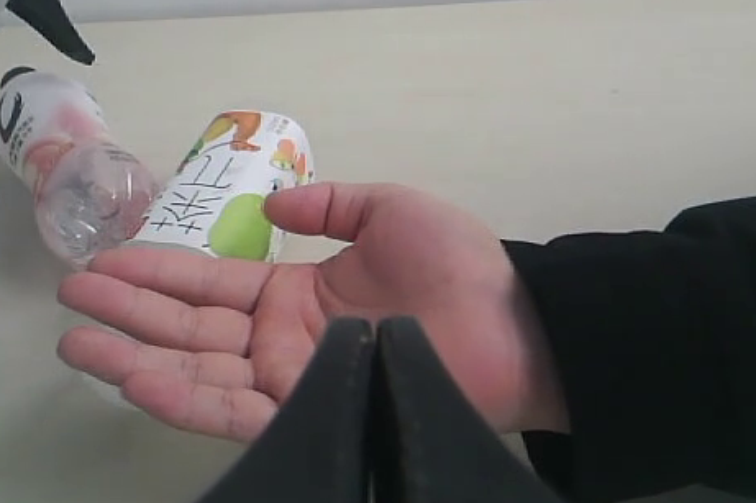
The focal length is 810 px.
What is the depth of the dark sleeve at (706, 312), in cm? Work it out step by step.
Actual size ~ 8.5 cm
Edge pixels: (701, 207), (716, 486)
Size in the image = sqrt((716 - 701)**2 + (486 - 207)**2) = 279 px
Depth = focal length * actual size / size in the image = 810 * 8.5 / 279 = 24.7 cm
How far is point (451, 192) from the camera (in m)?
0.47
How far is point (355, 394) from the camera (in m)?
0.09
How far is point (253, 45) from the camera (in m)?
0.65
